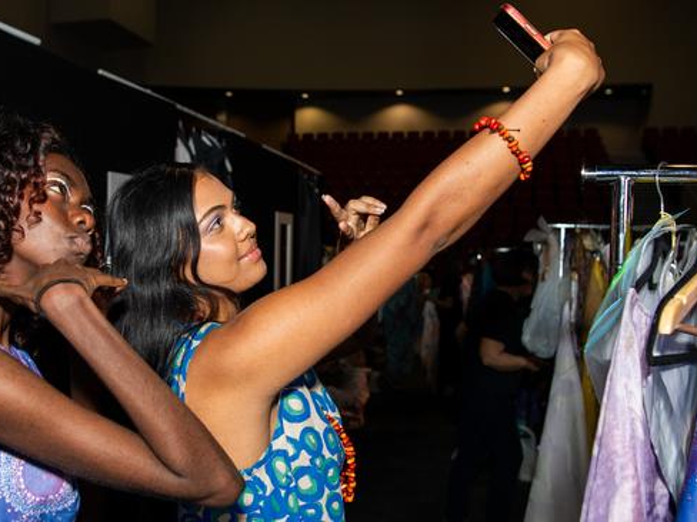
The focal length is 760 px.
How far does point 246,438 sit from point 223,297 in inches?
12.9

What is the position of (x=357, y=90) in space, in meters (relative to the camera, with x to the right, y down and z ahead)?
(0.16, -2.93, 13.02)

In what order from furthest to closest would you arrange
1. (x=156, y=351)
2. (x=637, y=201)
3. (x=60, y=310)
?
(x=637, y=201) > (x=156, y=351) > (x=60, y=310)

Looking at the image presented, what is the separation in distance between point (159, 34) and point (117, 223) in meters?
12.5

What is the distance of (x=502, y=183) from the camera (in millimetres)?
864

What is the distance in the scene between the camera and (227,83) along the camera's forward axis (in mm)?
12841

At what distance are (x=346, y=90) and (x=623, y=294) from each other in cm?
1185

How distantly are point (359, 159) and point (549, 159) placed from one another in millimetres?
3100

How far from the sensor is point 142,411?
2.73ft

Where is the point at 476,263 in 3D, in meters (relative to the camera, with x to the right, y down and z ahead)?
(1.29, 0.02, 7.75)

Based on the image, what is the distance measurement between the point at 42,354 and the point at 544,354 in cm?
261

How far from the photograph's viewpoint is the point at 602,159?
12117mm

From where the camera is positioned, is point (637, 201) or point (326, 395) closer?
point (326, 395)

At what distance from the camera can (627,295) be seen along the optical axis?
4.64ft

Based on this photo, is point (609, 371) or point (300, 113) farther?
point (300, 113)

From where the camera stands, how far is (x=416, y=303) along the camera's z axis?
824 cm

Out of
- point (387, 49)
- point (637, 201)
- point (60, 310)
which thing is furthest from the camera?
point (387, 49)

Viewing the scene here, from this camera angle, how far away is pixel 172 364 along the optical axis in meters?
1.14

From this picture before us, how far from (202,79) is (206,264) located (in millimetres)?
12152

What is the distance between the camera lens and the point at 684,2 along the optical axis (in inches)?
478

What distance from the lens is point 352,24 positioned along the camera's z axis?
12.9m

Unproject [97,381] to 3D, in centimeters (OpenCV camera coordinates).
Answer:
(-44, 21, 131)

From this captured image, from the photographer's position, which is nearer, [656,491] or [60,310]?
[60,310]
